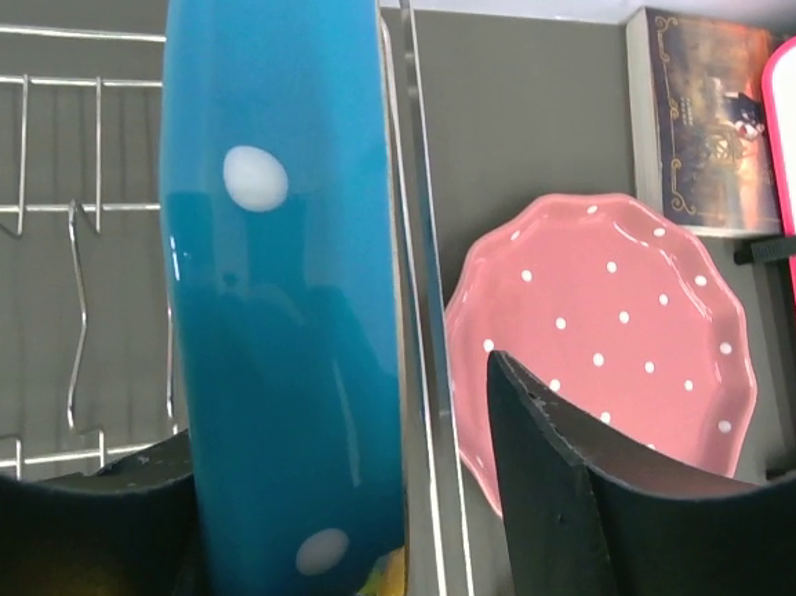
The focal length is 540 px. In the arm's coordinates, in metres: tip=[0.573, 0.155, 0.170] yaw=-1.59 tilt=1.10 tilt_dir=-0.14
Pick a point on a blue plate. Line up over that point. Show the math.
Blue plate: at (276, 232)
Where the gripper would land: (348, 382)
Error right in the picture: about -0.034 m
Error up in the picture: about 0.007 m
Picture right, in the arm's axes = (cos(yaw), sin(yaw)) = (cos(-1.59), sin(-1.59)) = (-0.019, -1.000)
Picture up, in the arm's axes = (-sin(yaw), cos(yaw)) = (1.000, -0.019)
Move = error right * picture right + error up * picture up = -0.034 * (-0.019, -1.000) + 0.007 * (1.000, -0.019) = (0.008, 0.034) m
New position = tip + move = (0.573, 0.155) + (0.008, 0.034) = (0.581, 0.189) m
Length of the move = sqrt(0.008^2 + 0.034^2) = 0.035 m
Lined up to begin with (within 0.02 m)? 0.035 >= 0.02, so no
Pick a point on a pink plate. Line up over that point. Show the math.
Pink plate: at (602, 294)
Where the gripper would land: (348, 382)
Error right in the picture: about 0.146 m
Error up in the picture: about 0.053 m
Picture right, in the arm's axes = (cos(yaw), sin(yaw)) = (cos(-1.59), sin(-1.59)) = (-0.019, -1.000)
Picture up, in the arm's axes = (-sin(yaw), cos(yaw)) = (1.000, -0.019)
Move = error right * picture right + error up * picture up = 0.146 * (-0.019, -1.000) + 0.053 * (1.000, -0.019) = (0.050, -0.147) m
New position = tip + move = (0.573, 0.155) + (0.050, -0.147) = (0.623, 0.008) m
Length of the move = sqrt(0.050^2 + (-0.147)^2) = 0.155 m
Lined up to begin with (within 0.02 m)? 0.155 >= 0.02, so no
